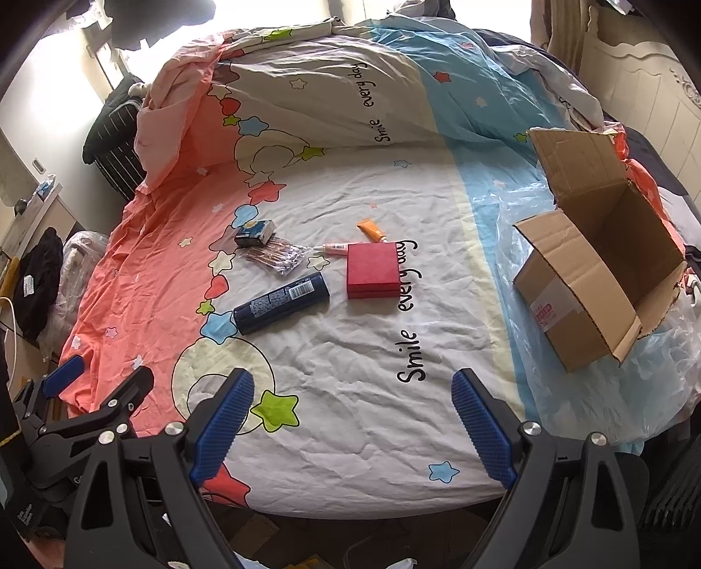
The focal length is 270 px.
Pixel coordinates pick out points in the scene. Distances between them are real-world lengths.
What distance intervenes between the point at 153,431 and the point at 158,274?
0.309m

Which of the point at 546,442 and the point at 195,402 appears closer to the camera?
the point at 546,442

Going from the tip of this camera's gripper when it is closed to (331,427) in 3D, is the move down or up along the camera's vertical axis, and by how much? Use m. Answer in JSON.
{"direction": "down", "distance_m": 0.115}

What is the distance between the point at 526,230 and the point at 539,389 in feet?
0.693

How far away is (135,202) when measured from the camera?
57.9cm

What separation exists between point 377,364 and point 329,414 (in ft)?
0.280

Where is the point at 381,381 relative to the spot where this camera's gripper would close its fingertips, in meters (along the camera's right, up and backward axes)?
(0.035, -0.062, -0.182)

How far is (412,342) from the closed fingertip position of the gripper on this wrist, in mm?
204

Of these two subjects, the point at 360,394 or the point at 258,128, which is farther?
the point at 258,128

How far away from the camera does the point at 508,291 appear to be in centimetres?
33.2

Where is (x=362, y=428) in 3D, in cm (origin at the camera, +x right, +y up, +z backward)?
(1.3, -15.1, -28.9)

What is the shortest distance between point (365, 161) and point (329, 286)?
0.997 feet

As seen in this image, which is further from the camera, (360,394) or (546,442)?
(360,394)

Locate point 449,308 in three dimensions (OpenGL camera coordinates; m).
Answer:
(0.129, -0.012, -0.339)

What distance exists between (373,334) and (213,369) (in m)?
0.235

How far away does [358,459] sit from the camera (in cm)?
27.2

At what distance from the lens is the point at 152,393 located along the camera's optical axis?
0.338 m

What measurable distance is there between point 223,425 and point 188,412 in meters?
0.325

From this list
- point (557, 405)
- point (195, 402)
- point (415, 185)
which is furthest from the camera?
point (415, 185)

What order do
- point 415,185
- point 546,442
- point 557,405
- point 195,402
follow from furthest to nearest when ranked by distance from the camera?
point 415,185 > point 195,402 > point 557,405 > point 546,442

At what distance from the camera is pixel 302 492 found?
25.8cm

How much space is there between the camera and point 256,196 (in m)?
0.505

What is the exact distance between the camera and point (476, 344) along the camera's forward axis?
0.312 metres

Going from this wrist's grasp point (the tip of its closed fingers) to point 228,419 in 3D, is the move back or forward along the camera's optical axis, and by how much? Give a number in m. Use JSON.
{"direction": "back", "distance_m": 0.037}

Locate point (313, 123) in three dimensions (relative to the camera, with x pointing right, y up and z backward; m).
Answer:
(-0.080, 0.371, -0.475)

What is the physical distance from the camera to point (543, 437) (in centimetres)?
6.4

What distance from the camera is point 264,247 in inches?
16.67
